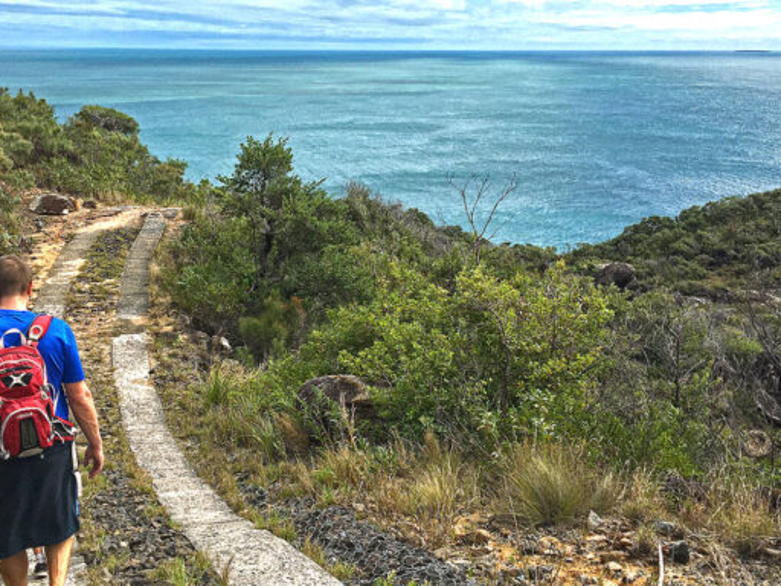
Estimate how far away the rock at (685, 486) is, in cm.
477.7
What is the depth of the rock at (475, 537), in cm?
439.8
